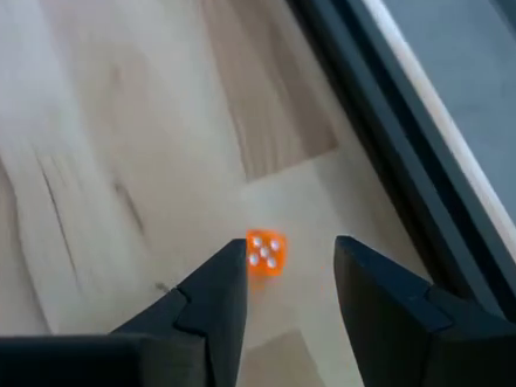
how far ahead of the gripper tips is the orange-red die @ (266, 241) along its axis Around 2.6cm.
